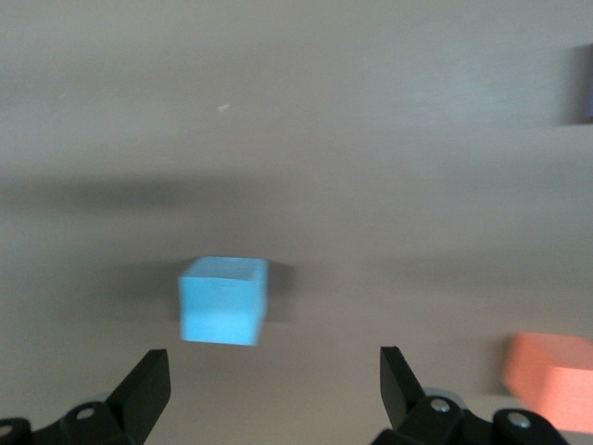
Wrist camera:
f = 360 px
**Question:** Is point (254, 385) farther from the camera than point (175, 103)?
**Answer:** Yes

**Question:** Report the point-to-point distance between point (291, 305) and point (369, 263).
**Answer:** 8.7 cm

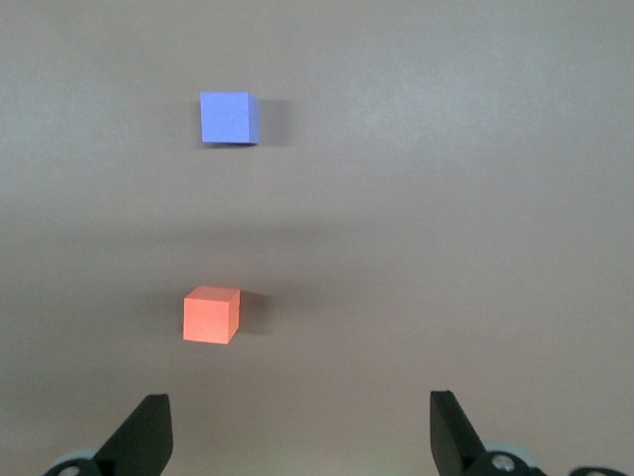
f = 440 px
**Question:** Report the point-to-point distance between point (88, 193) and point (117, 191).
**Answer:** 4.4 cm

